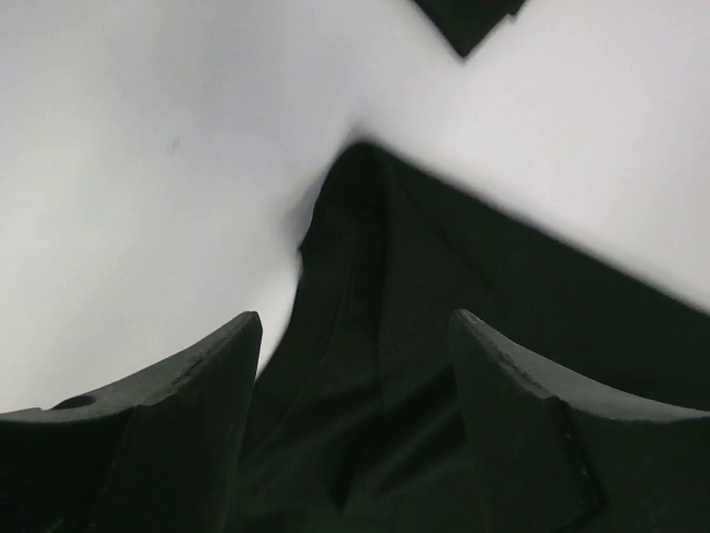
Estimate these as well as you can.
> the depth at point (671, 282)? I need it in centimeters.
Looks like 32.3 cm.
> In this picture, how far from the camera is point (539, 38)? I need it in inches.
The depth is 9.5 in.
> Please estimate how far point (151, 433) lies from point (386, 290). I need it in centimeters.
Just about 18.6 cm.
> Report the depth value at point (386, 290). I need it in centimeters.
Close to 25.2 cm.
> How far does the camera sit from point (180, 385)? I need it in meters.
About 0.086 m.
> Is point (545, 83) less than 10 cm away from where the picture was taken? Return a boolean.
False
